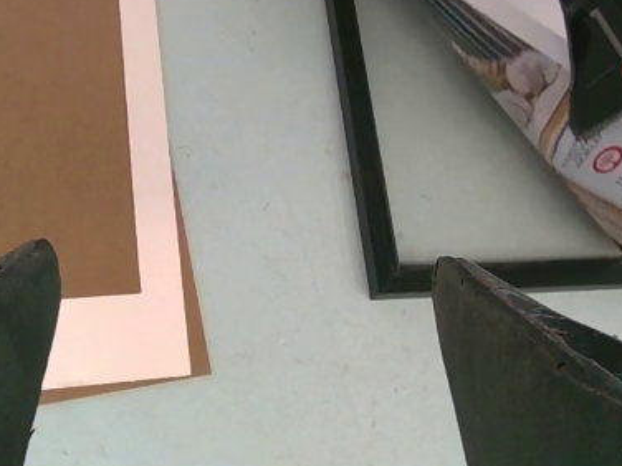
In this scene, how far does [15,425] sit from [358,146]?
38.1 cm

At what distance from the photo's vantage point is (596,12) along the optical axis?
33.7 centimetres

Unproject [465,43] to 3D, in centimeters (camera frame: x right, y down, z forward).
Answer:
(10.5, -13.0, 49.0)

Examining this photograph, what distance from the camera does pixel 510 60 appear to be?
45.8cm

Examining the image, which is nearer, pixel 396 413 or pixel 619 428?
pixel 619 428

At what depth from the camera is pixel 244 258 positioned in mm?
446

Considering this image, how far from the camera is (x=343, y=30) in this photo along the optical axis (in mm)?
514

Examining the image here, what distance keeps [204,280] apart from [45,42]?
0.625ft

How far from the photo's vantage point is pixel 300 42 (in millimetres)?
512

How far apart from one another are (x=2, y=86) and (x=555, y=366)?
42.0cm

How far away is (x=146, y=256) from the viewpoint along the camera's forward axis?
42.5 cm

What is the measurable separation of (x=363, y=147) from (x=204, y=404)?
7.86 inches

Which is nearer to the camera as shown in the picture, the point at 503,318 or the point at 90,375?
the point at 503,318

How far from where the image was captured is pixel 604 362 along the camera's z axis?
94mm

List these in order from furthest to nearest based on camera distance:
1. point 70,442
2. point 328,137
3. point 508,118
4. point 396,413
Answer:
1. point 508,118
2. point 328,137
3. point 396,413
4. point 70,442

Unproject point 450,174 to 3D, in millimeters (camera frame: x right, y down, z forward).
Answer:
(98, -42, 513)

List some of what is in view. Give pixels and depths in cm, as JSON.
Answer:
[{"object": "table", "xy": [242, 273], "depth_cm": 44.2}]

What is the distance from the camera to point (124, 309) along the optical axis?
1.350 feet
